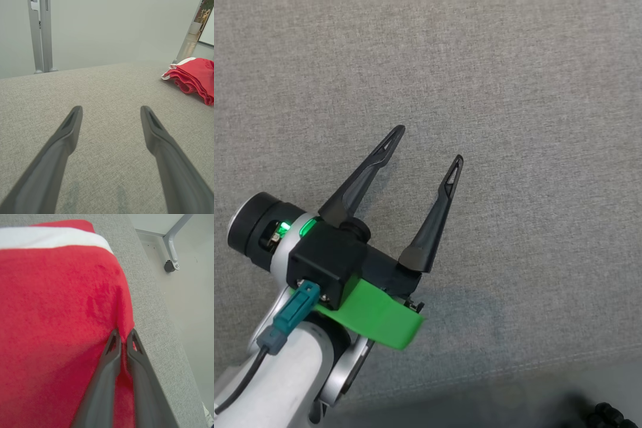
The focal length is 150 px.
Give me the depth of point (141, 315). Measure in cm.
Answer: 18.1
Measure the straight-line distance from point (196, 405) to point (187, 375). Measure in cm.
Answer: 4.3
From the camera, how far is point (184, 361)? Measure in cm.
Answer: 20.2
Could you check if point (187, 375) is closer to the camera than 9cm?
Answer: No.
How far into the scene is point (157, 325), counting from the camera? Measure in cm.
Answer: 19.4
